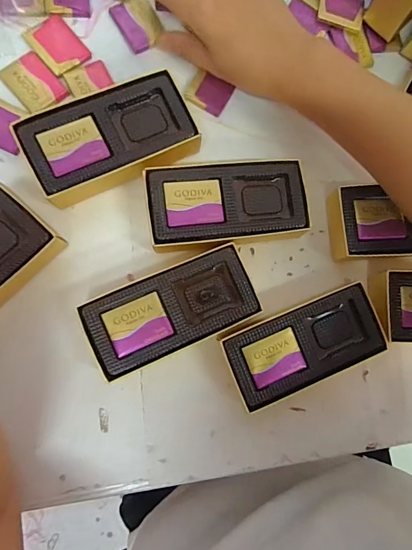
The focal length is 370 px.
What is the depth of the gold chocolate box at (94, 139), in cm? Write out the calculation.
Edge pixels: (30, 169), (186, 104)
Real span ≈ 12.2 cm
Span in pixels = sqrt((186 - 30)^2 + (169 - 104)^2) = 169 px
Distance = focal length * real span / span in pixels = 370 * 12.2 / 169 = 26.7 cm
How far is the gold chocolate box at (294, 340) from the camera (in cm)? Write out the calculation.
Edge pixels: (233, 377), (376, 316)
Real span ≈ 11.7 cm
Span in pixels = sqrt((376 - 233)^2 + (377 - 316)^2) = 155 px
Distance = focal length * real span / span in pixels = 370 * 11.7 / 155 = 27.9 cm
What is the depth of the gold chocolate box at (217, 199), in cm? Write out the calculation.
Edge pixels: (147, 208), (305, 188)
Real span ≈ 12.0 cm
Span in pixels = sqrt((305 - 147)^2 + (208 - 188)^2) = 159 px
Distance = focal length * real span / span in pixels = 370 * 12.0 / 159 = 27.9 cm
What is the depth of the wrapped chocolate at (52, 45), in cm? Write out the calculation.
Edge pixels: (38, 24), (75, 67)
Real span ≈ 4.3 cm
Span in pixels = sqrt((75 - 38)^2 + (67 - 24)^2) = 57 px
Distance = focal length * real span / span in pixels = 370 * 4.3 / 57 = 27.9 cm
